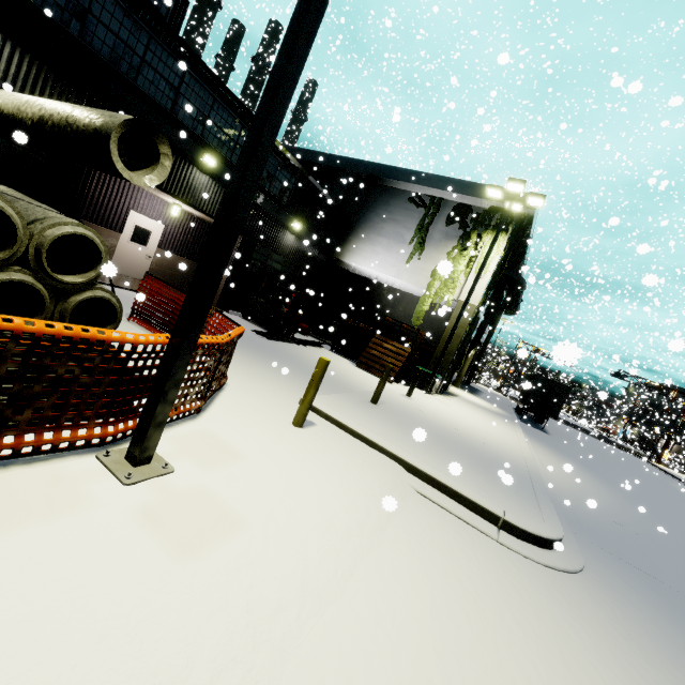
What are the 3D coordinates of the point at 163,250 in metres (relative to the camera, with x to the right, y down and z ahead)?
(-7.66, -3.91, 14.63)

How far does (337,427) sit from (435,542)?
2.90 m

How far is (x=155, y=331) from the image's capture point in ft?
25.7

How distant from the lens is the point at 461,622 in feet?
10.9

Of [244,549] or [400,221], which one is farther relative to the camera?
[400,221]

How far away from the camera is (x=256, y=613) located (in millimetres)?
2449

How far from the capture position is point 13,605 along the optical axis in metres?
1.89

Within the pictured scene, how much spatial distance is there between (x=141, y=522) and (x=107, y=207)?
522 inches

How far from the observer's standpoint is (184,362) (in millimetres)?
3279

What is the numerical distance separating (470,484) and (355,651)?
453 centimetres

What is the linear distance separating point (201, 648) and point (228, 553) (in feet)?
2.39

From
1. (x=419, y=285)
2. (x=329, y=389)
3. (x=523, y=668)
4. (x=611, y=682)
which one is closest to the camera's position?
(x=523, y=668)

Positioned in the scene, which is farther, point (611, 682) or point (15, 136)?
point (15, 136)

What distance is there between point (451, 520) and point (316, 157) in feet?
72.1

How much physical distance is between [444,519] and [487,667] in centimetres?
233

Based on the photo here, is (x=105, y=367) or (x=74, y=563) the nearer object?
(x=74, y=563)

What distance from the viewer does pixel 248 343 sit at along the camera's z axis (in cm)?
1138

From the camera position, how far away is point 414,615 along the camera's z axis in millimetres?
3160

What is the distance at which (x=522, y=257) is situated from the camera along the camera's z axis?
22609 mm

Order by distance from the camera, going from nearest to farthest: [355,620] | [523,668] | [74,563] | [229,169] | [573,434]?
[74,563]
[355,620]
[523,668]
[229,169]
[573,434]

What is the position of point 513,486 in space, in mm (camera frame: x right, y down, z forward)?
(3730, 3146, 7484)

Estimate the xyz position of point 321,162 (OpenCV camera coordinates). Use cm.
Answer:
(-130, -1126, 2138)

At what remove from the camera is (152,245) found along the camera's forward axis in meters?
14.2
